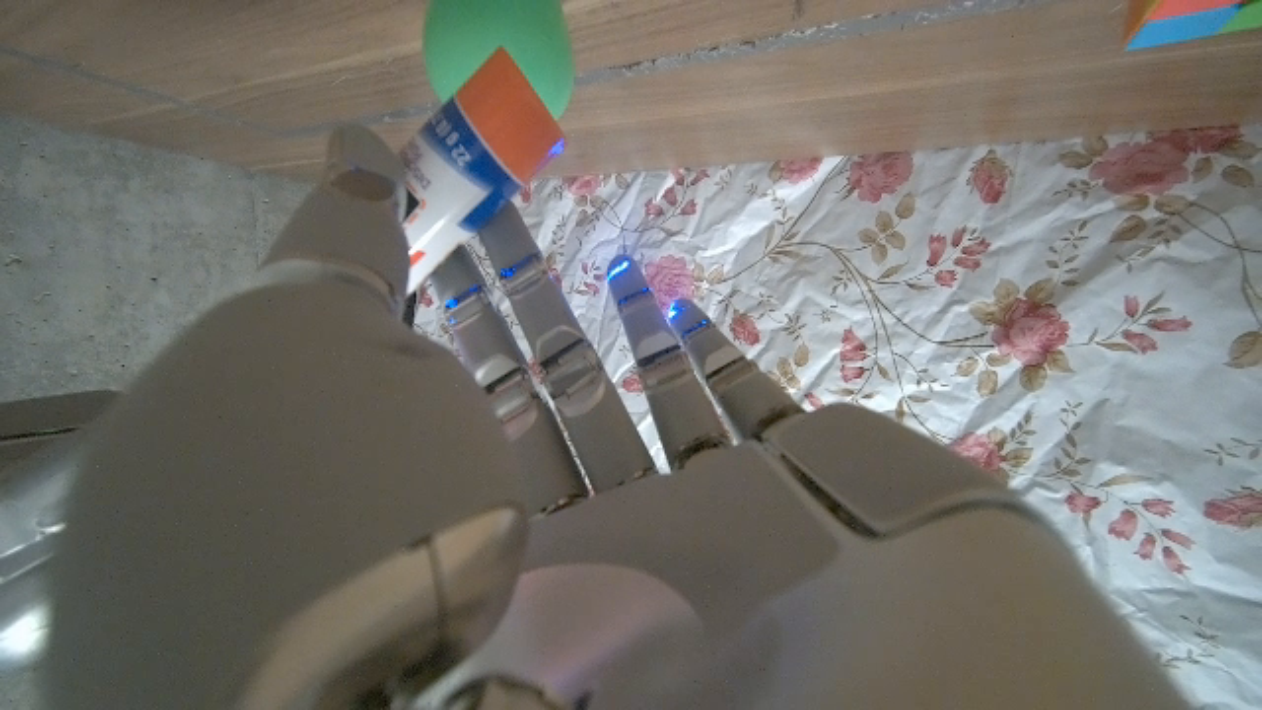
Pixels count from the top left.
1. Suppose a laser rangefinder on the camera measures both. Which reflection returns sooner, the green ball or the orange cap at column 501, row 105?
The orange cap
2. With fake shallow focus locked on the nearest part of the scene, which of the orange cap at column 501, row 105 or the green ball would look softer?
The green ball
